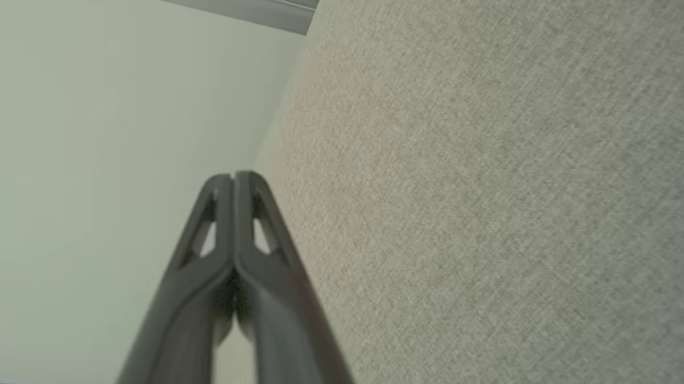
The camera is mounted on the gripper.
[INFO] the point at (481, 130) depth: 22.2 cm
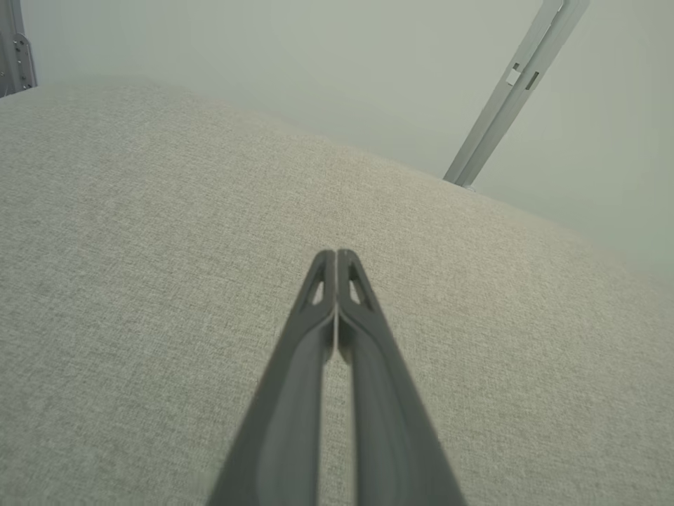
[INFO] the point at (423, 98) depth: 68.3 cm
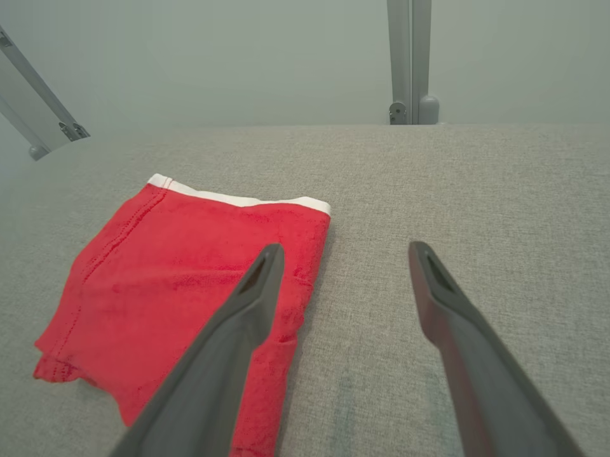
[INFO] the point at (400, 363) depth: 17.8 cm
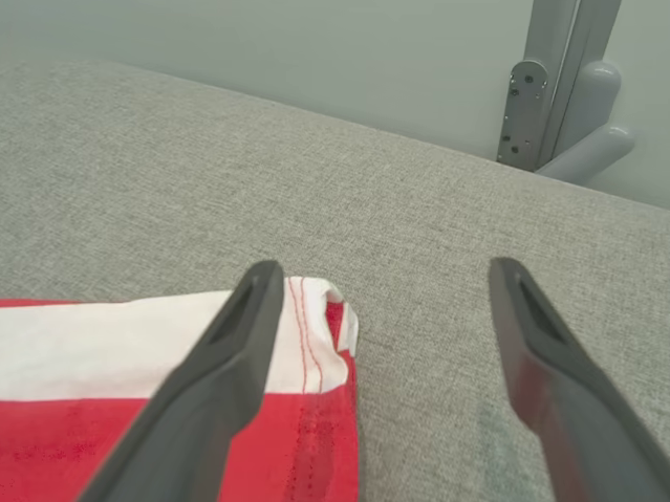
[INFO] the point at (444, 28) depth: 49.8 cm
